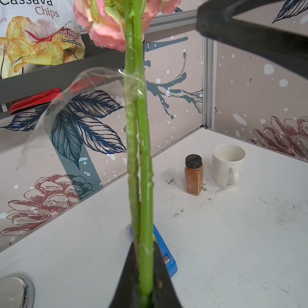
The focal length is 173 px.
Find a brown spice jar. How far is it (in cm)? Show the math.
Position in the image: (193, 175)
Endpoints: (193, 154), (193, 195)
Apparent size = 195 − 154 = 41 px
Physical size ≈ 11.4 cm
Distance = focal length × physical size ÷ apparent size = 173 × 11.4 ÷ 41 = 48.1 cm
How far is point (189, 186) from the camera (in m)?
0.494
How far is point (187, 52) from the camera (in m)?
0.666
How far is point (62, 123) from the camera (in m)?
0.503
